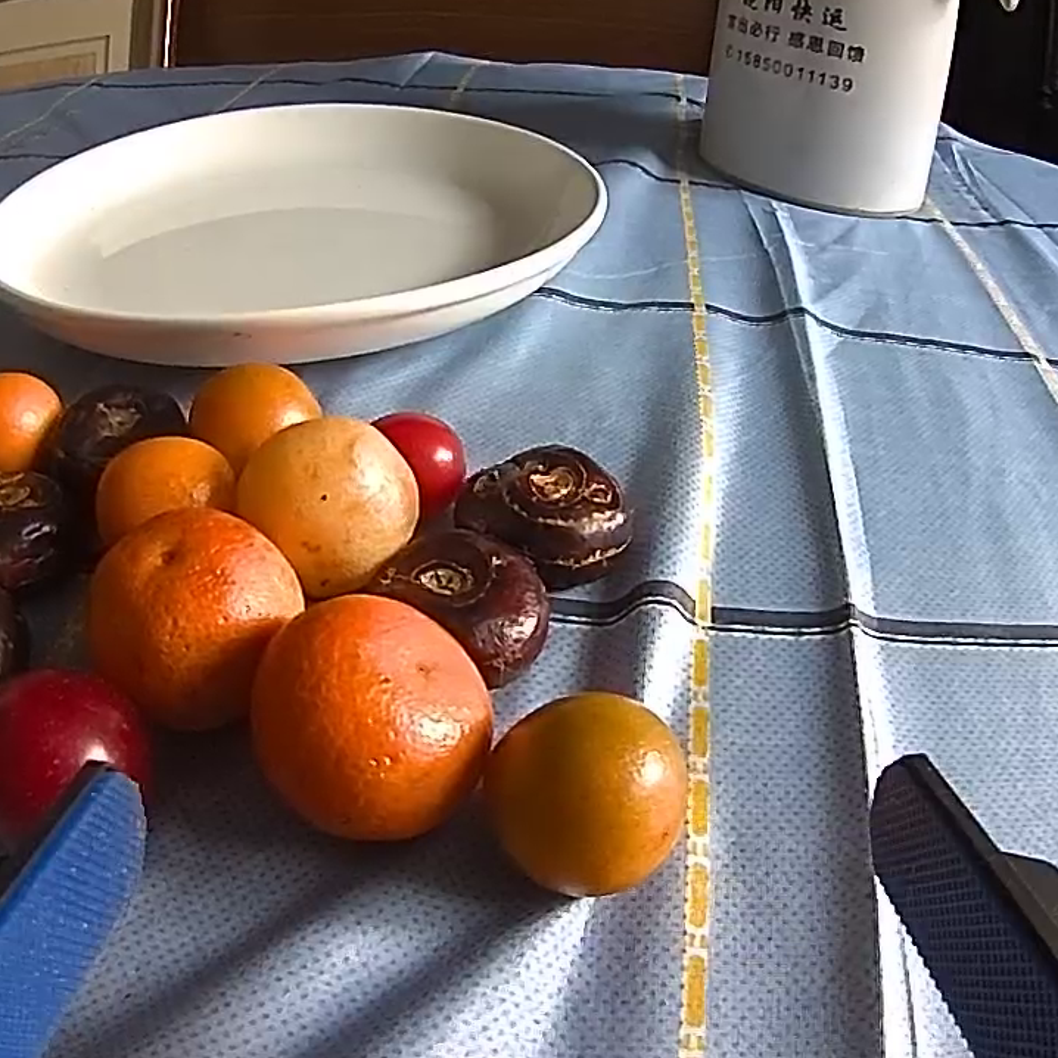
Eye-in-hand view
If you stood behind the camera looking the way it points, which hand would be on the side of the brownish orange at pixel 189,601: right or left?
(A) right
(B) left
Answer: B
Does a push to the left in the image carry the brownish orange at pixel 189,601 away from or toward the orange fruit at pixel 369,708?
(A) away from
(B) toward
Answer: A
